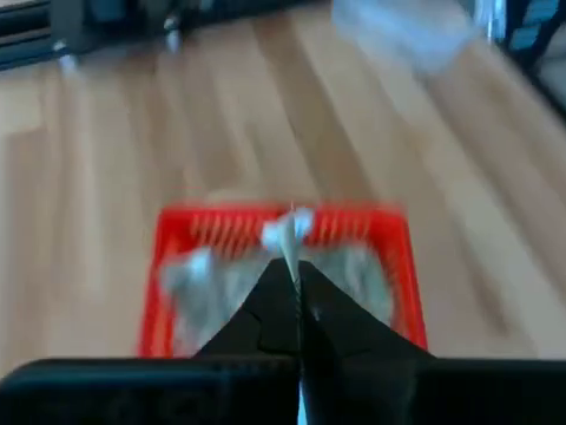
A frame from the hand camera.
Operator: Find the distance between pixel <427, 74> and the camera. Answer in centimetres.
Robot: It's roughly 37.2 cm from the lens.
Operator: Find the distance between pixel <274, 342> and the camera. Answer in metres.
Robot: I'd estimate 0.062 m.
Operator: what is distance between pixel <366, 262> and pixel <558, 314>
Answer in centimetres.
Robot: ~14.1 cm
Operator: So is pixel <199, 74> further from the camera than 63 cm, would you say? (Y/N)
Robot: N.
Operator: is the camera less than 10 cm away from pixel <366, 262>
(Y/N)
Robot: N.
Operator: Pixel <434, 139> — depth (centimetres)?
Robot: About 33.5 cm.
